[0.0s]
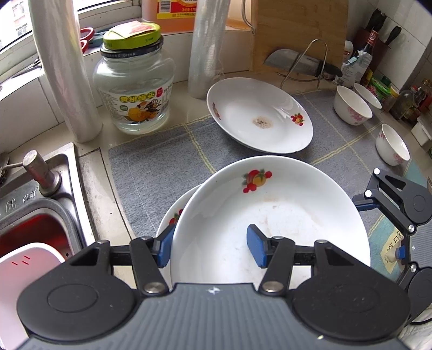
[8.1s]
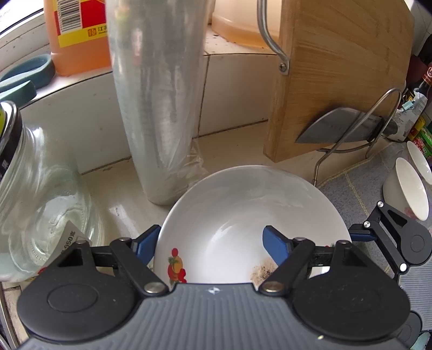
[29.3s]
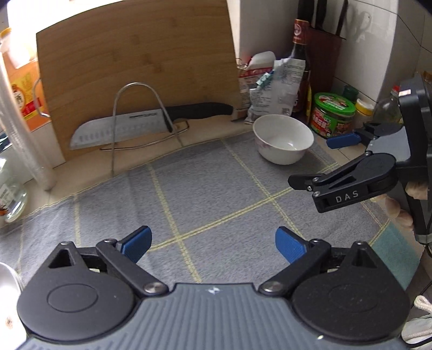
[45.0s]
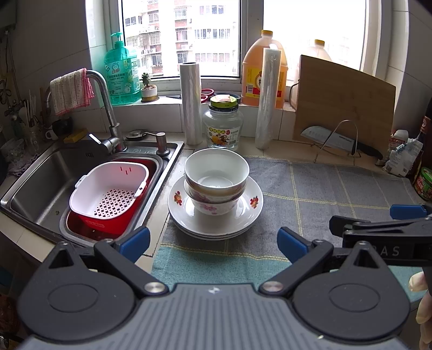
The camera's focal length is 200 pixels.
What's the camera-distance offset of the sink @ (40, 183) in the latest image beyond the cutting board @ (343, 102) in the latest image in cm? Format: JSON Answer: {"value_cm": 13.1}
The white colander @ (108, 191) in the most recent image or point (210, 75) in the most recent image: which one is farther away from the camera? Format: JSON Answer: {"value": "point (210, 75) in the most recent image"}
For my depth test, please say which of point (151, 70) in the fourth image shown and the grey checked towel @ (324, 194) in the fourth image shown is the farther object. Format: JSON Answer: {"value": "point (151, 70) in the fourth image shown"}
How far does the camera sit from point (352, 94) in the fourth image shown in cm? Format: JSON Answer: {"value_cm": 44.7}
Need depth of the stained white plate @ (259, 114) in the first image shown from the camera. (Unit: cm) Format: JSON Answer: {"value_cm": 33.1}
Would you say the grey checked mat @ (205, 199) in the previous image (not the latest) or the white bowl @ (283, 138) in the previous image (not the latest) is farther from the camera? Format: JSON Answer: {"value": "white bowl"}
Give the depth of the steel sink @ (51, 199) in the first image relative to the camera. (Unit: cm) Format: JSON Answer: {"value_cm": 21.1}
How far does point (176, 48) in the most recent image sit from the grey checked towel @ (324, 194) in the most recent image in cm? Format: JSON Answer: {"value_cm": 70.3}
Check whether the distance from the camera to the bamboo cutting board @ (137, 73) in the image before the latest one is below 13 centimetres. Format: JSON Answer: {"value": false}
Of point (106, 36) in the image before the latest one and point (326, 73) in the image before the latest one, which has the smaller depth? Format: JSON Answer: {"value": "point (106, 36) in the image before the latest one"}
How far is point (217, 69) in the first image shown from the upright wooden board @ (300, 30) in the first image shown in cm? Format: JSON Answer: {"value_cm": 21.0}
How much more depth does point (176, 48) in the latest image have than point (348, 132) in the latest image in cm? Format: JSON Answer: {"value_cm": 14.7}
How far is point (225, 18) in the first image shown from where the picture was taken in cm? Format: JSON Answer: {"value_cm": 22.8}
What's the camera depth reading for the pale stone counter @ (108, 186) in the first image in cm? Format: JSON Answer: {"value_cm": 23.6}
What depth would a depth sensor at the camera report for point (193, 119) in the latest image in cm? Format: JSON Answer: {"value_cm": 56.8}
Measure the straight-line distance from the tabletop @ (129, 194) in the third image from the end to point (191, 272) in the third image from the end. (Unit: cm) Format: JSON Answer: {"value_cm": 10.0}
